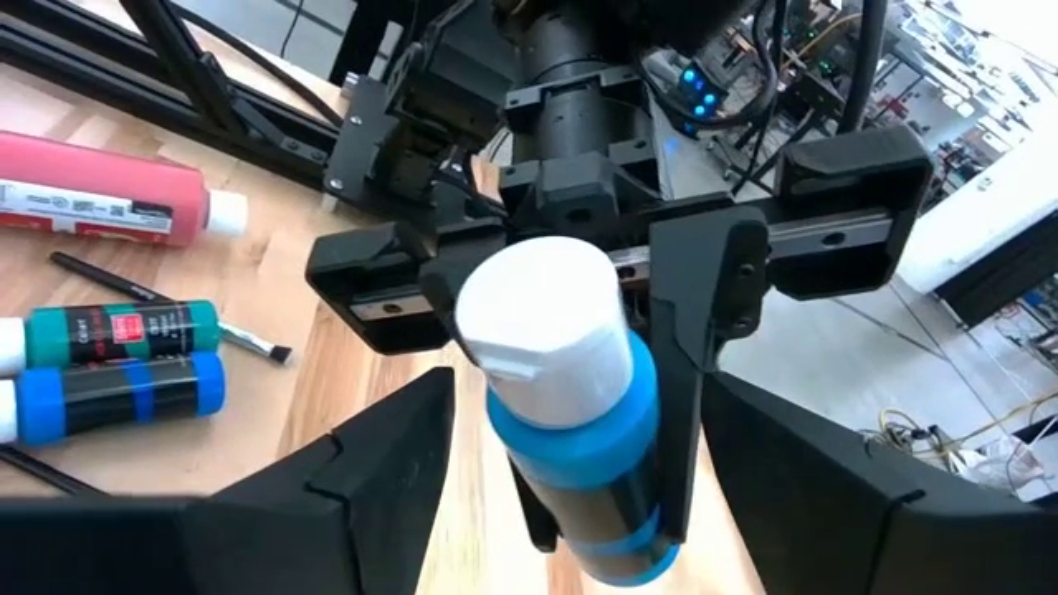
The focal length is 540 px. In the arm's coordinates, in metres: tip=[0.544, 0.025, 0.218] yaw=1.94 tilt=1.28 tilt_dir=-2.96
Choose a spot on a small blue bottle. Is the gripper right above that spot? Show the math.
Small blue bottle: at (556, 349)
Where the gripper would land: (580, 391)
Gap right in the picture ≈ -0.019 m
Gap up in the picture ≈ -0.014 m (measured in the arm's xy plane; from this camera angle, the point appears above the landing spot)
Picture right, in the arm's axes = (cos(yaw), sin(yaw)) = (cos(1.94), sin(1.94)) = (-0.361, 0.933)
Picture up, in the arm's axes = (-sin(yaw), cos(yaw)) = (-0.933, -0.361)
Move = gap right × picture right + gap up × picture up = -0.019 × (-0.361, 0.933) + (-0.014) × (-0.933, -0.361) = (0.020, -0.013) m
New position = tip + move = (0.544, 0.025) + (0.020, -0.013) = (0.564, 0.012) m
Distance to move = √(0.020² + (-0.013)²) = 0.024 m
Lined up (within 0.02 m)? 0.024 ≥ 0.02, so no
